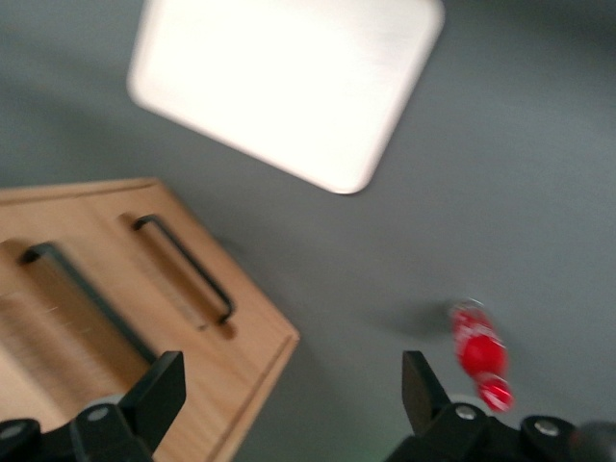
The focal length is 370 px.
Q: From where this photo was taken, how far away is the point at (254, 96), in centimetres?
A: 51.1 cm
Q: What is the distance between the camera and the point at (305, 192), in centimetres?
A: 52.8 cm
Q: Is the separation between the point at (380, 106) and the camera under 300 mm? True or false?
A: false
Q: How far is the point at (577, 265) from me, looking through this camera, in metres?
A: 0.472 m
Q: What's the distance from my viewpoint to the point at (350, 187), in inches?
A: 20.1 in
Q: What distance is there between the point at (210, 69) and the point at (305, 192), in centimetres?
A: 21.8 cm
